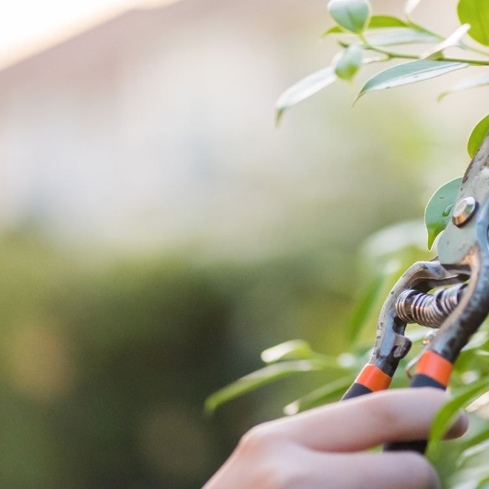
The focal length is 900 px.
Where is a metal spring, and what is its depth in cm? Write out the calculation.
Pixel: (429, 306)
Opposite edges: (396, 313), (460, 298)
Size in the image = √((460 - 396)² + (313 - 298)²) = 66 px
Actual size ≈ 2.6 cm
Distance = focal length · actual size / size in the image = 900 · 2.6 / 66 = 35.5 cm
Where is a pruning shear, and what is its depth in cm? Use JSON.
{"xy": [473, 234], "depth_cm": 36.2}
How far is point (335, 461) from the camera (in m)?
0.315
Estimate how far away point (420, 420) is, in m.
0.317
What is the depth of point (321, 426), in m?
0.321
